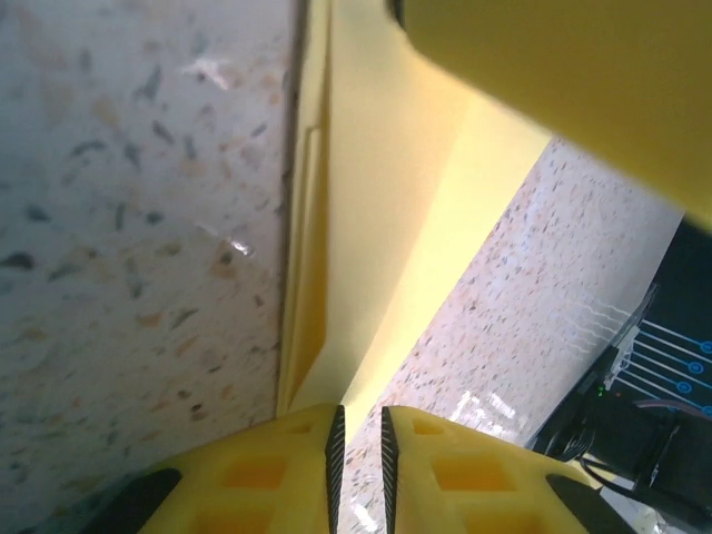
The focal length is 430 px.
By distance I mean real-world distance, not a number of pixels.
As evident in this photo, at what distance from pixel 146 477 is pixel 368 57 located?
6.8cm

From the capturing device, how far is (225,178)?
5.4 cm

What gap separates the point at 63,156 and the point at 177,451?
0.154ft

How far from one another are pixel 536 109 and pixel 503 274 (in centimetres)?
10.7

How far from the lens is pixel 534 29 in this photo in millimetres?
38

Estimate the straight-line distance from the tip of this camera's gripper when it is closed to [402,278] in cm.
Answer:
3.3

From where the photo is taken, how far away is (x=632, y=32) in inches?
1.30

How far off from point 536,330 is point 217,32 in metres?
0.197

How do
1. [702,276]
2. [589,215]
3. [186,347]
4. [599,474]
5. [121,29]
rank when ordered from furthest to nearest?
[702,276], [599,474], [589,215], [186,347], [121,29]

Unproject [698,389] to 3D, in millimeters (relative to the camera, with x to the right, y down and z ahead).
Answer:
(484, 175, 606)

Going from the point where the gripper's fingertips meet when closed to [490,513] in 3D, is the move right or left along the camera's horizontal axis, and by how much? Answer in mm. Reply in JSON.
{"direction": "right", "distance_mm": 16}

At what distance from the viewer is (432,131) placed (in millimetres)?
82

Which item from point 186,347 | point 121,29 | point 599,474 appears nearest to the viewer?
point 121,29

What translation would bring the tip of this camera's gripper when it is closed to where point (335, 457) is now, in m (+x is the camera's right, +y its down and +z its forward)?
(-0.005, 0.001, -0.013)

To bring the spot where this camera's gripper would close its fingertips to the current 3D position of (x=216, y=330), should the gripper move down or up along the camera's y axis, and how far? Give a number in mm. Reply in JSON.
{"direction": "up", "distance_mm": 25}

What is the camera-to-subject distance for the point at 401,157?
0.258ft

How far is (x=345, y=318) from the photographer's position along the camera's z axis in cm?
8.6

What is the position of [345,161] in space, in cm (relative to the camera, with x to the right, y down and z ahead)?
(-0.2, -1.6, 6.8)

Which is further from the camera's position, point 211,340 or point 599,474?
point 599,474

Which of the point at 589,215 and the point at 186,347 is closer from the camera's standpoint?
the point at 186,347

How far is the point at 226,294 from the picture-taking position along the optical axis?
0.203 feet

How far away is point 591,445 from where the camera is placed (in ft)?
1.298

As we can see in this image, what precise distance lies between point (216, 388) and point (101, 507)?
22 millimetres

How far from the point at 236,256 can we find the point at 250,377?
23 millimetres

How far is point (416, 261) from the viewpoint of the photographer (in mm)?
98

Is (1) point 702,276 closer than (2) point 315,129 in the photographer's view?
No

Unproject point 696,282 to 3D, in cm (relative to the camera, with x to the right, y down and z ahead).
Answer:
(46.1, 2.1, 57.9)
